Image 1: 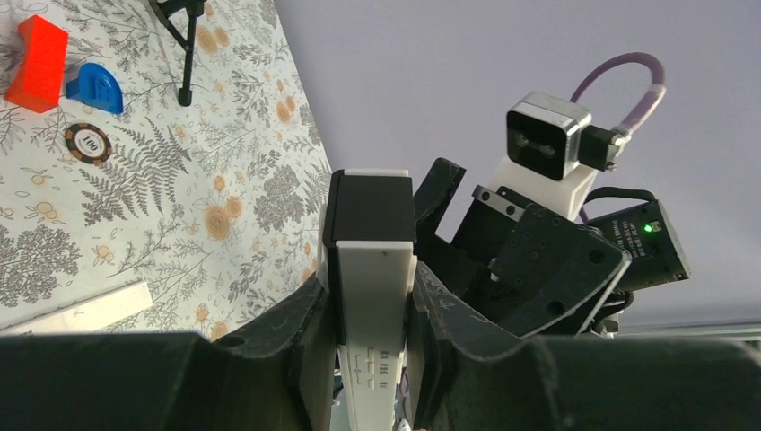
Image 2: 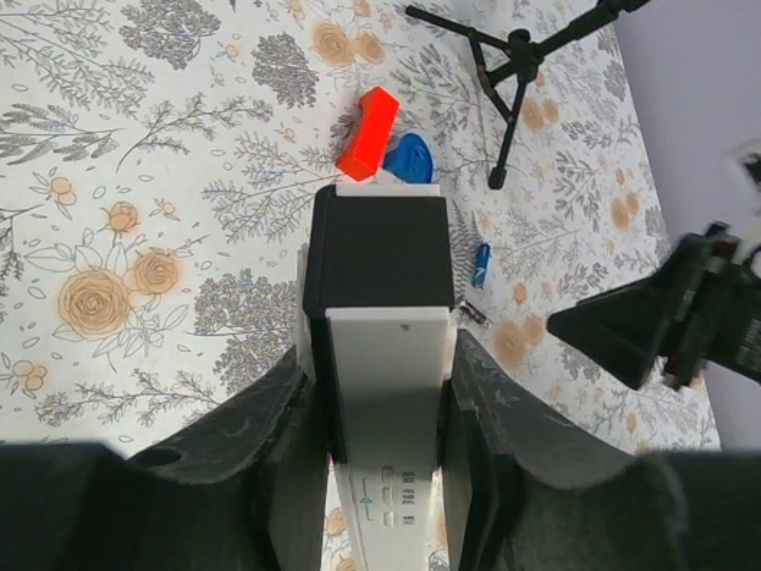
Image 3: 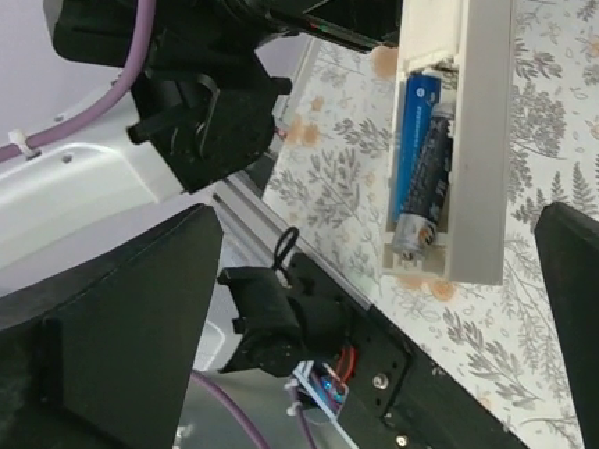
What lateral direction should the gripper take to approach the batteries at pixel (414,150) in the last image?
Right.

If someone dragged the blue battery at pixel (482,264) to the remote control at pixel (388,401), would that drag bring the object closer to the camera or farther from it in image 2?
Closer.

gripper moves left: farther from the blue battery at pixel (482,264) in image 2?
Yes.

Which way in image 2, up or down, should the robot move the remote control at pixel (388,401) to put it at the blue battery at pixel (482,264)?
Up.

